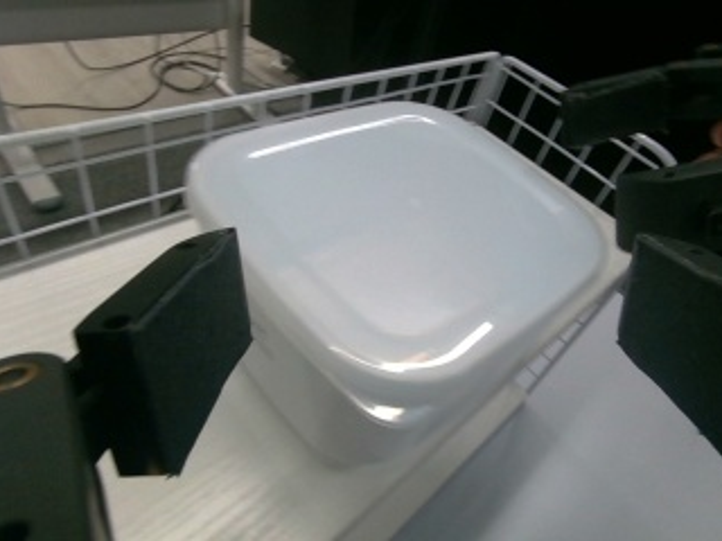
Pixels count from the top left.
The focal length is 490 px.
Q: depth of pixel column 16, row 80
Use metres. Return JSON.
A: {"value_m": 1.67}
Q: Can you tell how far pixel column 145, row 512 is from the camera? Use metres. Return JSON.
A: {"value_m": 0.15}
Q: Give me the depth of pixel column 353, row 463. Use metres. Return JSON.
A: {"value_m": 0.16}
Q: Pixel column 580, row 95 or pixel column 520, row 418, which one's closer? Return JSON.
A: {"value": "pixel column 580, row 95"}
